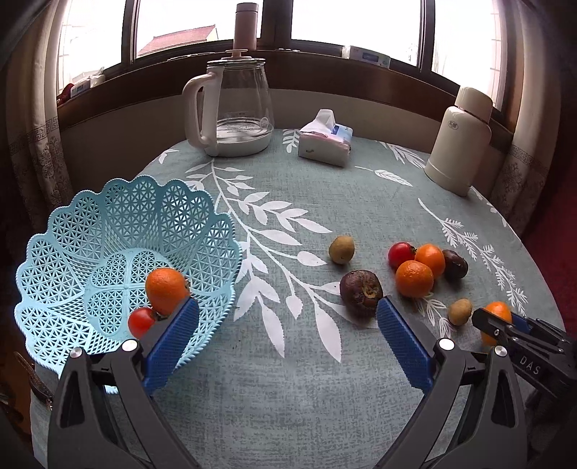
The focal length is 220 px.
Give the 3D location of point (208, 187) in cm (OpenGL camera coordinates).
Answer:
(-11.0, 7.0, -29.6)

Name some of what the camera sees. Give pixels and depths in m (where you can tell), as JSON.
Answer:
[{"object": "light blue basket", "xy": [72, 253]}, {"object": "glass kettle", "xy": [233, 108]}, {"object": "cream thermos", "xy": [458, 139], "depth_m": 0.322}, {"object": "tissue pack", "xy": [325, 141], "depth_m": 0.367}, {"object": "tomato", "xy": [141, 322], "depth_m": 0.128}]

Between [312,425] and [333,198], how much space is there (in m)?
0.26

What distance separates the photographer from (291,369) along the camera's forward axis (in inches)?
5.53

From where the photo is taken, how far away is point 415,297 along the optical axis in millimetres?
177

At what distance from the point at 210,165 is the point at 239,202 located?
126mm

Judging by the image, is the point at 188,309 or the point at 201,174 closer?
the point at 188,309

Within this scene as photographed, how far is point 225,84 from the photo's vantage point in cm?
30.6

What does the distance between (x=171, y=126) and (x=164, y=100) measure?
0.09 meters

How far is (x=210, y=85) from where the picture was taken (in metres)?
0.29

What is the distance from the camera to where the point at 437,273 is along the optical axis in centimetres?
19.4

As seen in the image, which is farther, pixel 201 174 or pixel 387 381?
pixel 201 174

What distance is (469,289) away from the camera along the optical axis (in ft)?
0.65

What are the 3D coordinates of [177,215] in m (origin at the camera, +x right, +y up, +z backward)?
(-0.114, 0.022, -0.212)

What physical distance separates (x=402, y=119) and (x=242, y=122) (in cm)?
50.4

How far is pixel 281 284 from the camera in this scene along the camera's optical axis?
0.20m

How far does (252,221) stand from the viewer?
0.839 ft

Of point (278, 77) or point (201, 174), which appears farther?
point (278, 77)
